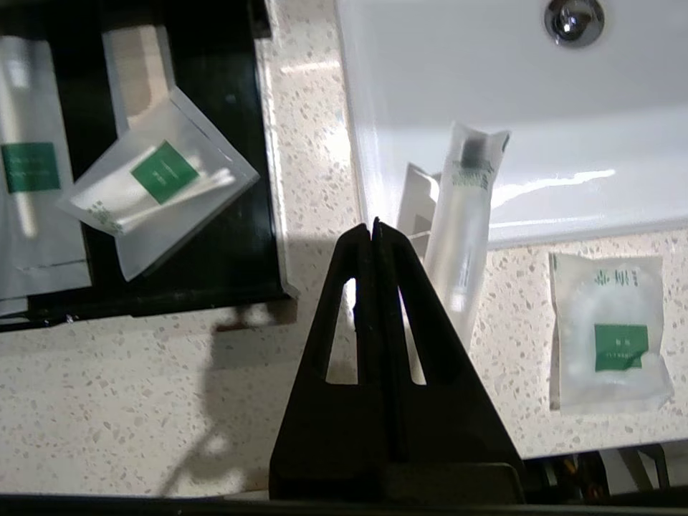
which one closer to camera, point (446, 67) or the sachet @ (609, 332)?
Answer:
The sachet @ (609, 332)
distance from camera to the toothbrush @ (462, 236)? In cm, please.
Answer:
27.7 centimetres
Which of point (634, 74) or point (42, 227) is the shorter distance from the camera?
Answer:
Point (42, 227)
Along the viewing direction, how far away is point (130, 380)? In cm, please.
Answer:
27.8 centimetres
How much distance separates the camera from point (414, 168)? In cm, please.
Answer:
43.1 centimetres
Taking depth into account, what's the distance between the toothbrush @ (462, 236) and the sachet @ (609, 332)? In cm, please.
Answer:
9.9 centimetres
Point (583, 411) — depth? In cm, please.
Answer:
27.2 centimetres
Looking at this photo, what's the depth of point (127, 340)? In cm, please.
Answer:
28.0 centimetres
